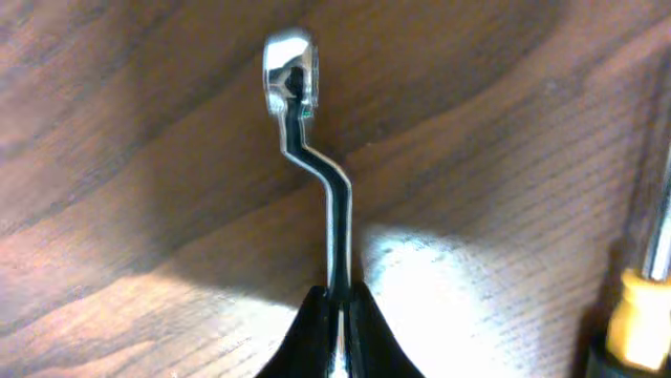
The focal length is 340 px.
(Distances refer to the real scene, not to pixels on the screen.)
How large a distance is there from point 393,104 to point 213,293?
0.237 ft

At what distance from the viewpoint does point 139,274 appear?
0.316ft

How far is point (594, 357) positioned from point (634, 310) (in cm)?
2.1

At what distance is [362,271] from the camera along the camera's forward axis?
3.72 inches

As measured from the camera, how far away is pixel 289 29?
0.076 m

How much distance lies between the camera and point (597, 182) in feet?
0.279

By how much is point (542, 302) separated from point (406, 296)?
0.039 meters

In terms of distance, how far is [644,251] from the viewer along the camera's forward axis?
0.295ft

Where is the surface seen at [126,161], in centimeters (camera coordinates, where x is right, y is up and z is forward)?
(-5.2, 0.7, 8.6)

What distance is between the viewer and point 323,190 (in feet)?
0.287

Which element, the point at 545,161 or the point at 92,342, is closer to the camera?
the point at 545,161

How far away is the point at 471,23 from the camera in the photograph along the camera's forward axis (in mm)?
74

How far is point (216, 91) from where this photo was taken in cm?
8.0

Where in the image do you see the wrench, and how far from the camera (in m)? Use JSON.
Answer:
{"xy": [334, 210], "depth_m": 0.087}

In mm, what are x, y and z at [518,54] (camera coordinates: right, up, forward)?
(42, 30, 76)

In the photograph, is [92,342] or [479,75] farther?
[92,342]
